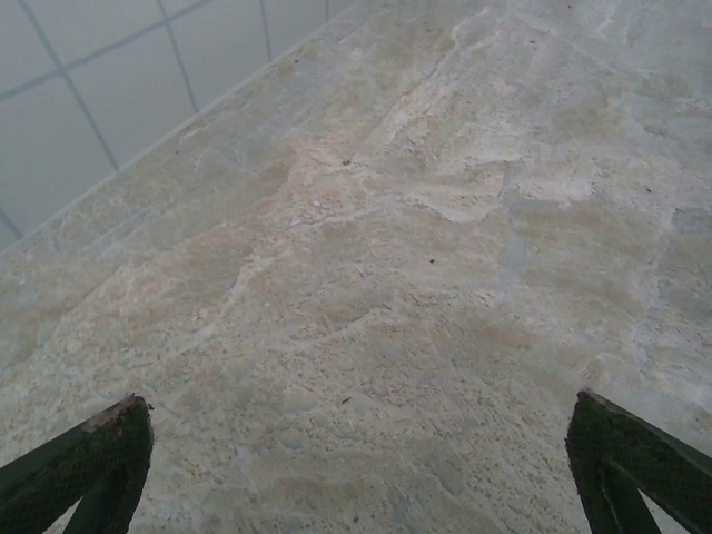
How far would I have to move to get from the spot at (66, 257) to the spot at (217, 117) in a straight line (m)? 0.106
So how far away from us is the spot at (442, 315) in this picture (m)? 0.157
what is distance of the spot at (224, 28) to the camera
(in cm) 29.6
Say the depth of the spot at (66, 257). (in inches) 6.9
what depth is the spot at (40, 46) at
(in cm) 20.7
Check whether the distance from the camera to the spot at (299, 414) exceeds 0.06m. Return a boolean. True
